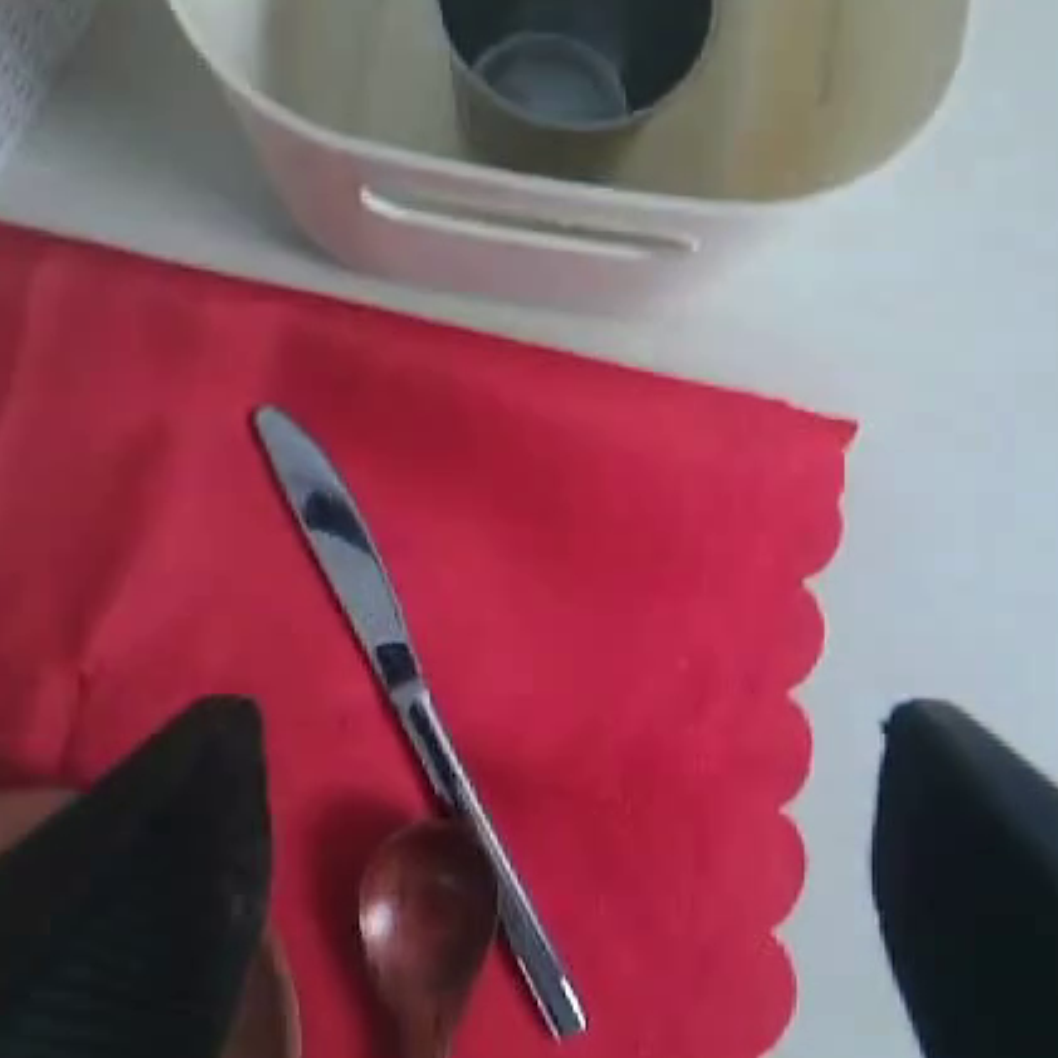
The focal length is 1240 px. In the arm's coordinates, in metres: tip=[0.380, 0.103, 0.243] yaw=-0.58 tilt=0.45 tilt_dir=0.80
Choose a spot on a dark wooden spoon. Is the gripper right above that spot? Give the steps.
Dark wooden spoon: pixel (430, 895)
Spot straight below the gripper: (477, 623)
Error right in the image ≈ -0.012 m
Error up in the image ≈ -0.077 m
Image right, in the arm's axes = (cos(yaw), sin(yaw)) = (cos(-0.58), sin(-0.58)) = (0.836, -0.548)
Image up, in the arm's axes = (-sin(yaw), cos(yaw)) = (0.548, 0.836)
Move = error right · image right + error up · image up = -0.012 · (0.836, -0.548) + (-0.077) · (0.548, 0.836) = (-0.052, -0.058) m
Goal = tip + move = (0.380, 0.103) + (-0.052, -0.058) = (0.328, 0.045) m
Length of the move = √((-0.052)² + (-0.058)²) = 0.078 m
Lined up (within 0.02 m)? 0.078 ≥ 0.02, so no
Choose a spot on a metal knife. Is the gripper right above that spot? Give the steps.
Metal knife: pixel (317, 498)
Spot straight below the gripper: (477, 623)
Error right in the image ≈ -0.049 m
Error up in the image ≈ 0.036 m
Image right, in the arm's axes = (cos(yaw), sin(yaw)) = (cos(-0.58), sin(-0.58)) = (0.836, -0.548)
Image up, in the arm's axes = (-sin(yaw), cos(yaw)) = (0.548, 0.836)
Move = error right · image right + error up · image up = -0.049 · (0.836, -0.548) + 0.036 · (0.548, 0.836) = (-0.021, 0.057) m
Goal = tip + move = (0.380, 0.103) + (-0.021, 0.057) = (0.359, 0.160) m
Length of the move = √((-0.021)² + 0.057²) = 0.061 m
Lined up (within 0.02 m)? 0.061 ≥ 0.02, so no
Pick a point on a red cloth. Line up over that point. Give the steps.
Red cloth: pixel (33, 549)
Spot straight below the gripper: (477, 623)
Error right in the image ≈ -0.130 m
Error up in the image ≈ 0.020 m
Image right, in the arm's axes = (cos(yaw), sin(yaw)) = (cos(-0.58), sin(-0.58)) = (0.836, -0.548)
Image up, in the arm's axes = (-sin(yaw), cos(yaw)) = (0.548, 0.836)
Move = error right · image right + error up · image up = -0.130 · (0.836, -0.548) + 0.020 · (0.548, 0.836) = (-0.098, 0.088) m
Goal = tip + move = (0.380, 0.103) + (-0.098, 0.088) = (0.282, 0.191) m
Length of the move = √((-0.098)² + 0.088²) = 0.132 m
Already lined up (within 0.02 m)? 0.132 ≥ 0.02, so no
